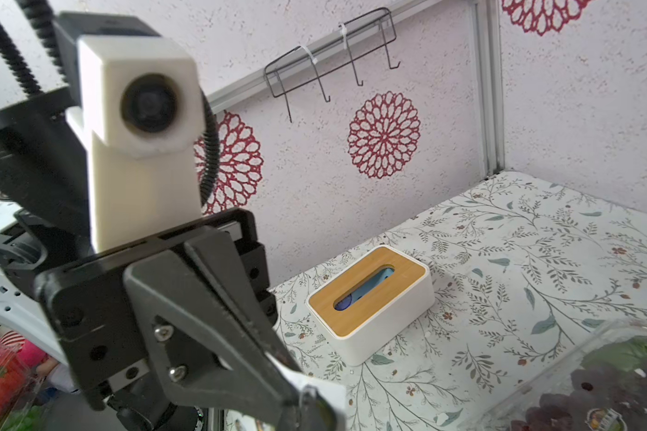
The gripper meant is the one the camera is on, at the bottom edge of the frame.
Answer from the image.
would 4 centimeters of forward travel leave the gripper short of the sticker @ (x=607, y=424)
Yes
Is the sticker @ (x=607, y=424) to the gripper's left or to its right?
right
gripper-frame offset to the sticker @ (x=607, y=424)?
Right: 23.3 centimeters, then down: 13.1 centimeters, then forward: 9.7 centimeters
